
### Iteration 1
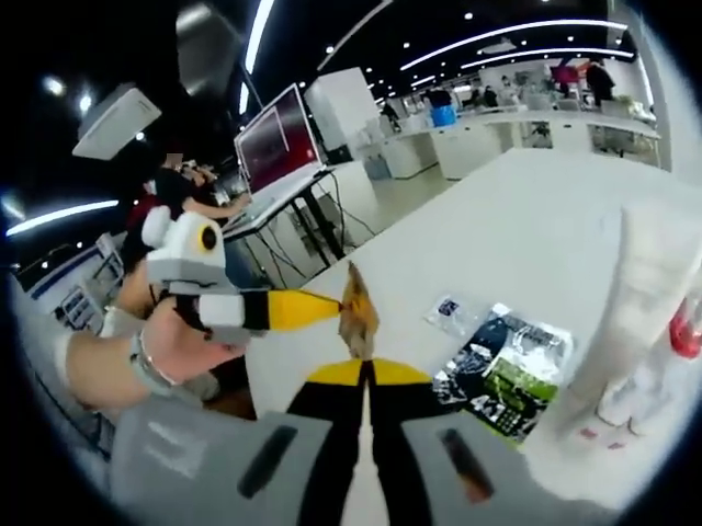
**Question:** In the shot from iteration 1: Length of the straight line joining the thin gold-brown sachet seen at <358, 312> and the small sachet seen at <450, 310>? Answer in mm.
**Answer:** 191mm

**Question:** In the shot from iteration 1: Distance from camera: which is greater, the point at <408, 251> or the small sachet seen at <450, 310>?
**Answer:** the point at <408, 251>


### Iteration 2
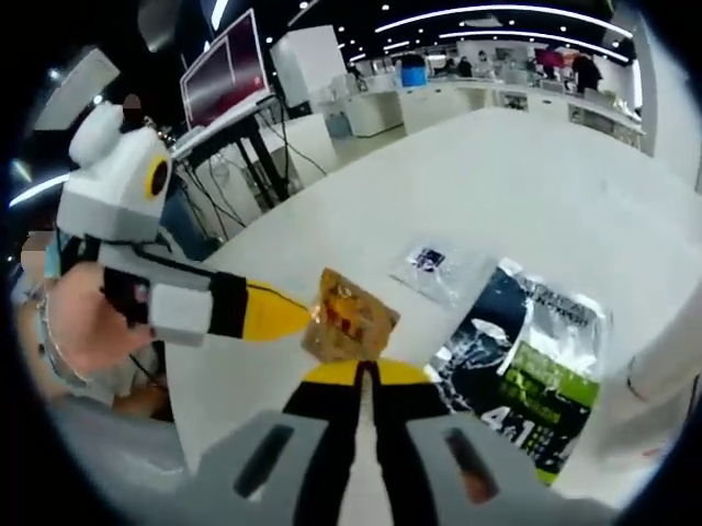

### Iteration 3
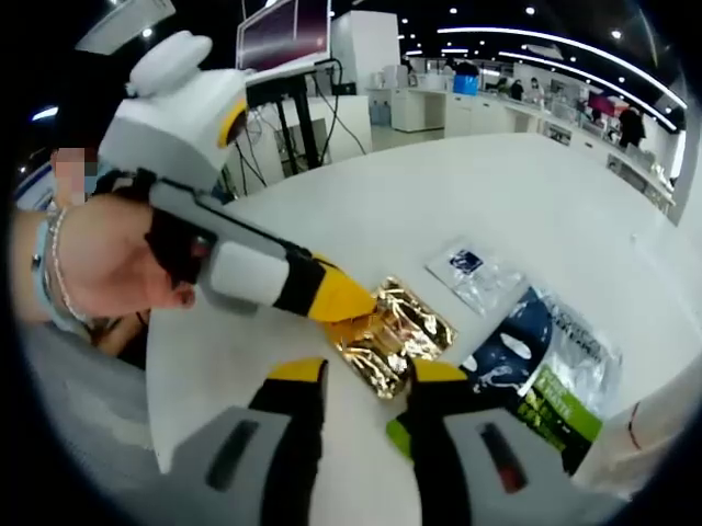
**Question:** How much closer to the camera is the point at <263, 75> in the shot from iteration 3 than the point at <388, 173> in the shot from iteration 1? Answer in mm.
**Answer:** 3825mm

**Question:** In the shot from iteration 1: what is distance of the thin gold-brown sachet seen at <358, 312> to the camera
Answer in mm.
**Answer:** 125mm


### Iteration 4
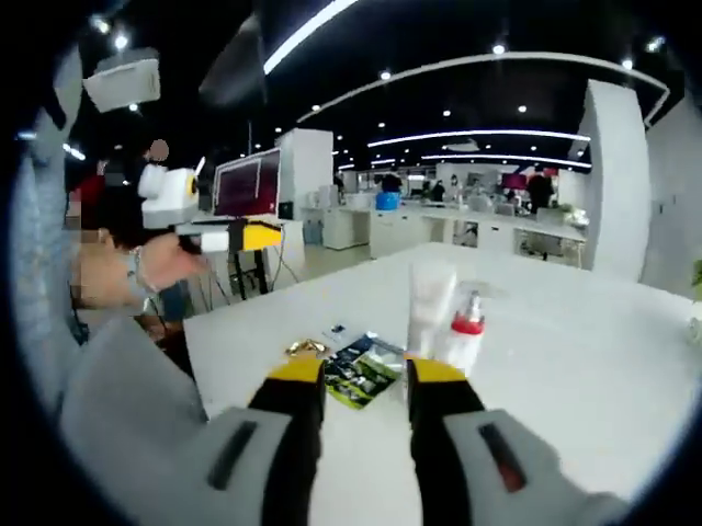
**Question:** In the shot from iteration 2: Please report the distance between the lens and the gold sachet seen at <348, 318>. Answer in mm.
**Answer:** 131mm


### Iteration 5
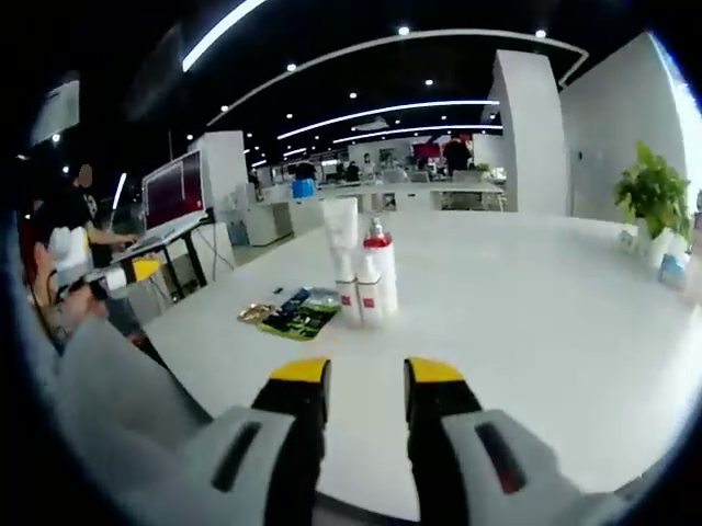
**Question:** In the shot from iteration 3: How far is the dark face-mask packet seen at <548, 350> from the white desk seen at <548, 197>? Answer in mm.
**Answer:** 254mm

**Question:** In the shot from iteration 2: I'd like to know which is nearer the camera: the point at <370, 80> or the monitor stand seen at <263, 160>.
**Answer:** the monitor stand seen at <263, 160>

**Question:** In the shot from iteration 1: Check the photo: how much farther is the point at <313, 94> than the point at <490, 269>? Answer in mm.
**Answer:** 3509mm

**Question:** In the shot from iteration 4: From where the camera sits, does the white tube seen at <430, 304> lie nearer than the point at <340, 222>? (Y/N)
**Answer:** Y

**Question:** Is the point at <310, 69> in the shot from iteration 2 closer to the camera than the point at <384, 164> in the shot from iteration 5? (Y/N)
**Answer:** Y

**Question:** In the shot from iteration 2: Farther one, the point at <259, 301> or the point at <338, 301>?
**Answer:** the point at <338, 301>

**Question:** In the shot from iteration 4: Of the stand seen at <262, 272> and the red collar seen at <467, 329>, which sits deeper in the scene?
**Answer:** the stand

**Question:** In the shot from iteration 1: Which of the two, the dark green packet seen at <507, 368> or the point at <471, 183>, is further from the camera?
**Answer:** the point at <471, 183>

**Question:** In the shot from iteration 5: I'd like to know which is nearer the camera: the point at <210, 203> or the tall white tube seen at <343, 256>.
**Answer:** the tall white tube seen at <343, 256>

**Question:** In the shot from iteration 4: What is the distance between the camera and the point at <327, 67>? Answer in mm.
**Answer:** 2295mm

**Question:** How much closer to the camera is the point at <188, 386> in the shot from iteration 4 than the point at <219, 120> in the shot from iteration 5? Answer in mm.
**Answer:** 3178mm

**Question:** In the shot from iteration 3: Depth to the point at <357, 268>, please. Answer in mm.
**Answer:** 182mm

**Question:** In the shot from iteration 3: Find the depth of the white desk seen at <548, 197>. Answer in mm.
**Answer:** 247mm

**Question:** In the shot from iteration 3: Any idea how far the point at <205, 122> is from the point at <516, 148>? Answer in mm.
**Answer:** 595mm

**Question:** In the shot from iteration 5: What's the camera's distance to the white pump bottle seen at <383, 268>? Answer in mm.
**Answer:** 313mm

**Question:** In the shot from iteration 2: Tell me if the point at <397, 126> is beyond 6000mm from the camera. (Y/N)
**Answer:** N

